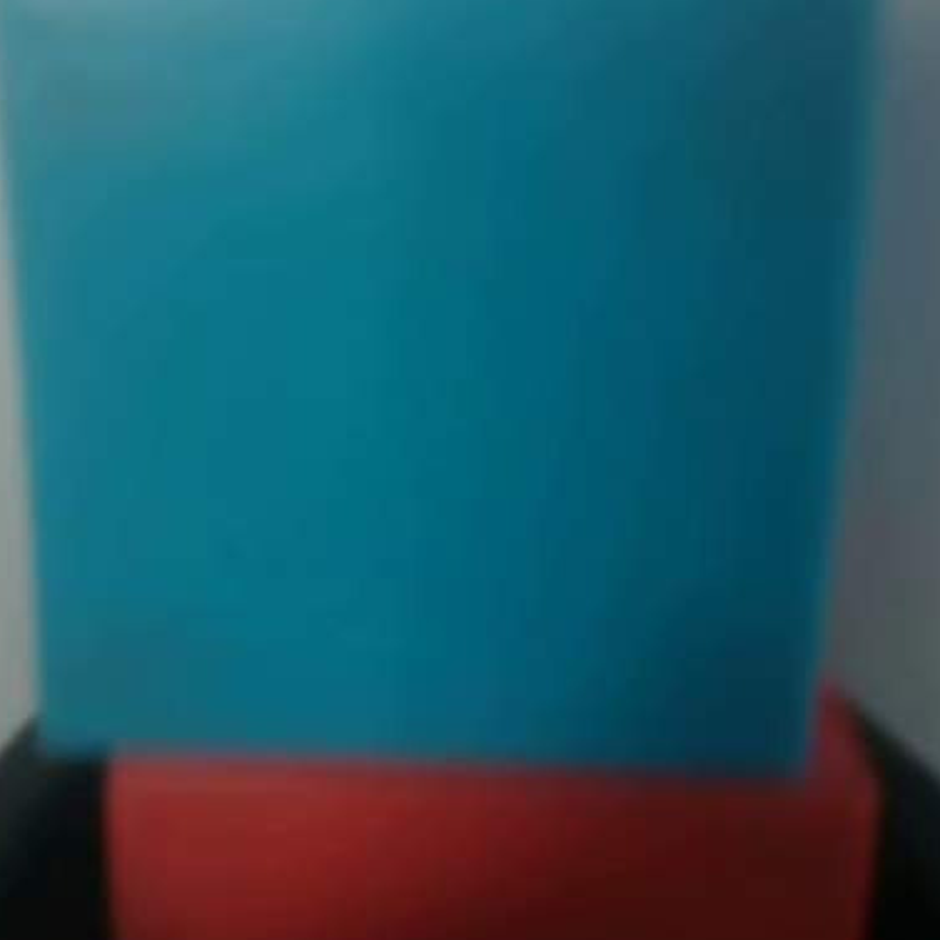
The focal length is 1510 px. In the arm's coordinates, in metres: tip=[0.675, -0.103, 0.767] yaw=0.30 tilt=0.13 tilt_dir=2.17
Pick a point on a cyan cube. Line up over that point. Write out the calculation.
Cyan cube: pixel (430, 355)
Where the gripper would land: (403, 759)
Error right in the image ≈ 0.001 m
Error up in the image ≈ 0.040 m
Image right, in the arm's axes = (cos(yaw), sin(yaw)) = (cos(0.30), sin(0.30)) = (0.955, 0.296)
Image up, in the arm's axes = (-sin(yaw), cos(yaw)) = (-0.296, 0.955)
Move = error right × image right + error up × image up = 0.001 × (0.955, 0.296) + 0.040 × (-0.296, 0.955) = (-0.011, 0.038) m
Goal = tip + move = (0.675, -0.103) + (-0.011, 0.038) = (0.664, -0.065) m
Length of the move = √((-0.011)² + 0.038²) = 0.040 m
Lined up already (within 0.02 m)? 0.040 ≥ 0.02, so no
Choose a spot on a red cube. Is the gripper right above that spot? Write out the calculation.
Red cube: pixel (494, 868)
Where the gripper would land: (403, 759)
Error right in the image ≈ 0.005 m
Error up in the image ≈ 0.007 m (measured in the arm's xy plane; from this camera angle, the point appears below the landing spot)
Image right, in the arm's axes = (cos(yaw), sin(yaw)) = (cos(0.30), sin(0.30)) = (0.955, 0.296)
Image up, in the arm's axes = (-sin(yaw), cos(yaw)) = (-0.296, 0.955)
Move = error right × image right + error up × image up = 0.005 × (0.955, 0.296) + 0.007 × (-0.296, 0.955) = (0.003, 0.008) m
Goal = tip + move = (0.675, -0.103) + (0.003, 0.008) = (0.678, -0.095) m
Length of the move = √(0.003² + 0.008²) = 0.009 m
Lined up (within 0.02 m)? 0.009 < 0.02, so yes
